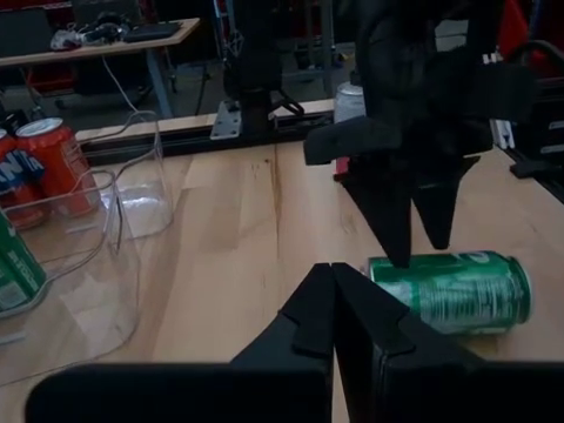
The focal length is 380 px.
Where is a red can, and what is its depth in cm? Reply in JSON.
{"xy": [47, 141], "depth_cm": 47.3}
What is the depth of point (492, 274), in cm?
28.7
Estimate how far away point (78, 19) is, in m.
2.75
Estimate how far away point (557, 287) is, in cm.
34.7
